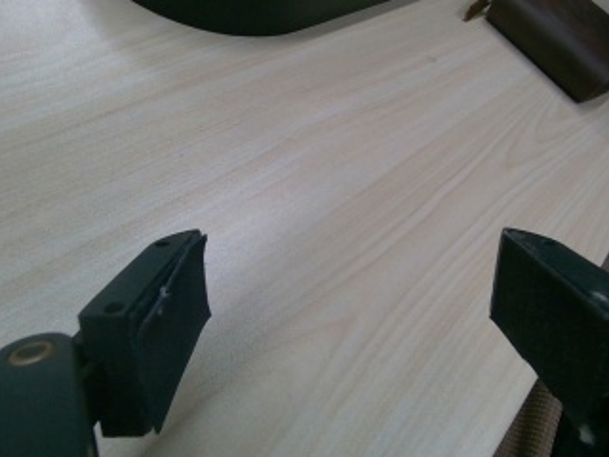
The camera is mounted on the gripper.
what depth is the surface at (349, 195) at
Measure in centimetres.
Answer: It's 18cm away.
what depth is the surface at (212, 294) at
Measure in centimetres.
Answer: It's 14cm away.
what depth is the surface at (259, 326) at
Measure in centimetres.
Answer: It's 14cm away.
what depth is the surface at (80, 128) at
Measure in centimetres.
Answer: It's 16cm away.
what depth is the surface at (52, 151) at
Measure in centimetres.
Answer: It's 15cm away.
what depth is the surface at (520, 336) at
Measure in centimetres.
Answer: It's 9cm away.
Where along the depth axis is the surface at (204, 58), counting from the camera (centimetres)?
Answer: It's about 19cm away.
